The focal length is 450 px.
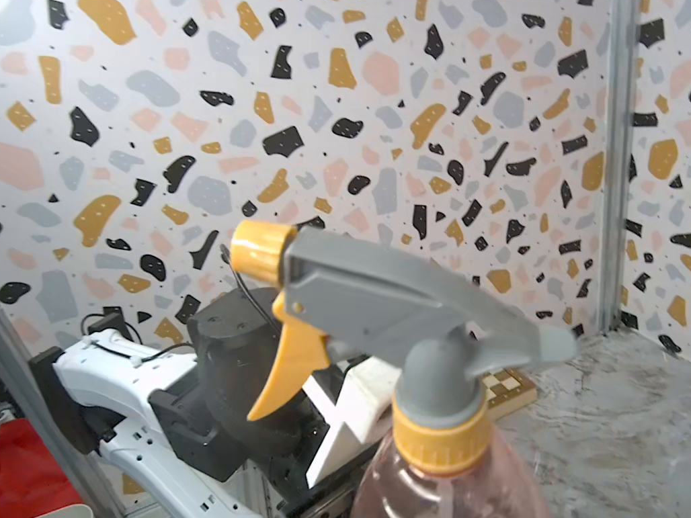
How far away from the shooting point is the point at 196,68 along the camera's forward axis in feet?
2.10

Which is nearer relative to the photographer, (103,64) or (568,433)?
(103,64)

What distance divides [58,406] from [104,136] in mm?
326

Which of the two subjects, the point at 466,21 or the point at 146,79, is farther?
the point at 466,21

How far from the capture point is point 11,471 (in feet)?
2.42

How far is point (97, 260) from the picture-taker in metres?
0.66

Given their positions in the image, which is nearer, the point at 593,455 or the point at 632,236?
the point at 593,455

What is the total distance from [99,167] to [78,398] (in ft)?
0.98

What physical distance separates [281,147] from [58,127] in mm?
277

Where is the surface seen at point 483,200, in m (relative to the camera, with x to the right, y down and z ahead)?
(0.247, -0.094, 0.799)

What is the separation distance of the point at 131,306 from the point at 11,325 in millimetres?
146

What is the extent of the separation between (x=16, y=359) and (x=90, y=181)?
0.801ft

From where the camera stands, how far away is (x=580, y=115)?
79.3cm

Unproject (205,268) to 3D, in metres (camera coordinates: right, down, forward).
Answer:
(-0.209, 0.017, 0.704)

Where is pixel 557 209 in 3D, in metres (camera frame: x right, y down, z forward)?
(0.404, -0.086, 0.841)

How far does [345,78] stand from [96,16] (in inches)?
12.37

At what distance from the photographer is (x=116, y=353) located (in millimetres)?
444

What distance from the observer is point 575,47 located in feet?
2.48

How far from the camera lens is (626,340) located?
0.85 meters

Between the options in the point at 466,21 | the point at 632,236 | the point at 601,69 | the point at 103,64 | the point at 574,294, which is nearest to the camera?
the point at 103,64

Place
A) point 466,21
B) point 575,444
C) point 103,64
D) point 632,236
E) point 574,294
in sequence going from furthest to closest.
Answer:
point 574,294 > point 632,236 > point 466,21 > point 575,444 > point 103,64

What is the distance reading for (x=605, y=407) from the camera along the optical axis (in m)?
0.71

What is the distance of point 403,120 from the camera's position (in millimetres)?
729
